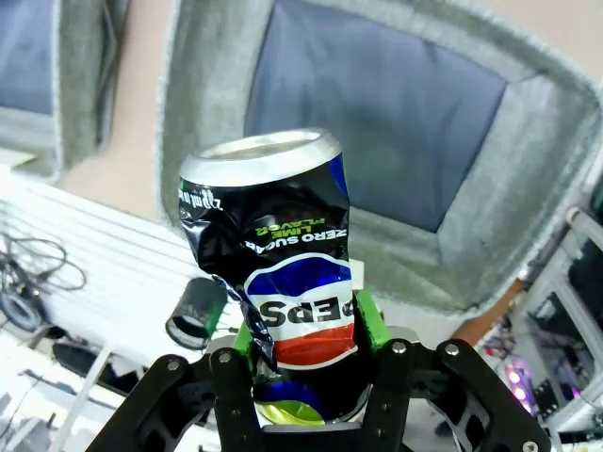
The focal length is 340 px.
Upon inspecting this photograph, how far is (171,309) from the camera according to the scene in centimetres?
63.0

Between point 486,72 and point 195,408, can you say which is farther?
point 486,72

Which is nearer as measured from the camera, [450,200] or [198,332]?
[450,200]

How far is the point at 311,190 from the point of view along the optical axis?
0.09m

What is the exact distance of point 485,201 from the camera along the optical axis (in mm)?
280

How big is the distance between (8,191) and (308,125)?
0.66 meters

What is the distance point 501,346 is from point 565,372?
19.29 inches

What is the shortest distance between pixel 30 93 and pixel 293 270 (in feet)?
1.29

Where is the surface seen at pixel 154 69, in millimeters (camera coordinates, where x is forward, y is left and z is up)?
(271, 134, 149)

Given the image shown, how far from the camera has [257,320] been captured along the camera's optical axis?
0.11 meters

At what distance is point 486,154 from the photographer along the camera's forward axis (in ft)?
0.88

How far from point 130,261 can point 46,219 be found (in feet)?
0.68

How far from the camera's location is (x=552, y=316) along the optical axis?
1.20 m

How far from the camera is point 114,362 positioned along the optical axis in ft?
2.47

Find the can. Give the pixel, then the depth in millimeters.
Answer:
[278, 255], 98 millimeters

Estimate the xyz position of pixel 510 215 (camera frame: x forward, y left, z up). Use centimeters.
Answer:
(25.5, -17.6, 1.5)

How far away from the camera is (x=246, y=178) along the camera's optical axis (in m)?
0.09

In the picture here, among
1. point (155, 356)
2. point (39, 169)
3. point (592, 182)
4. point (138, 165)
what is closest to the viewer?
point (39, 169)
